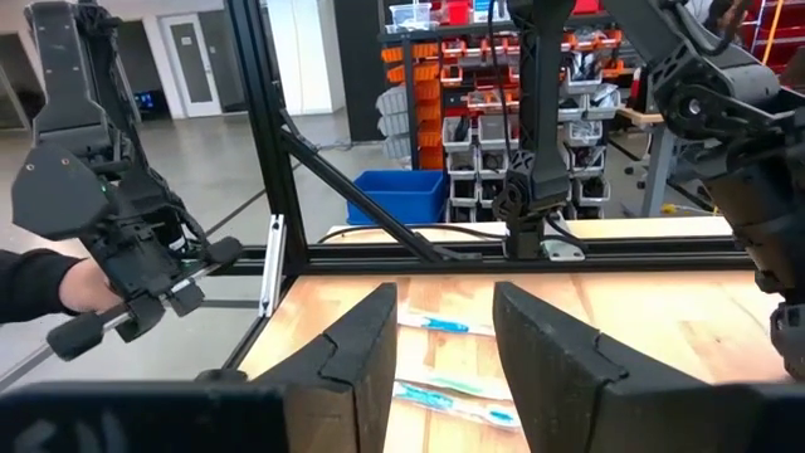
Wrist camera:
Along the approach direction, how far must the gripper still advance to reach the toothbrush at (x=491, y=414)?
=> Roughly 0.203 metres ahead of the tips.
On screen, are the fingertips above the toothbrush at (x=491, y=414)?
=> Yes.
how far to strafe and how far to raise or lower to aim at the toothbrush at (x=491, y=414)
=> Just 0.072 metres to the right and 0.246 metres down.
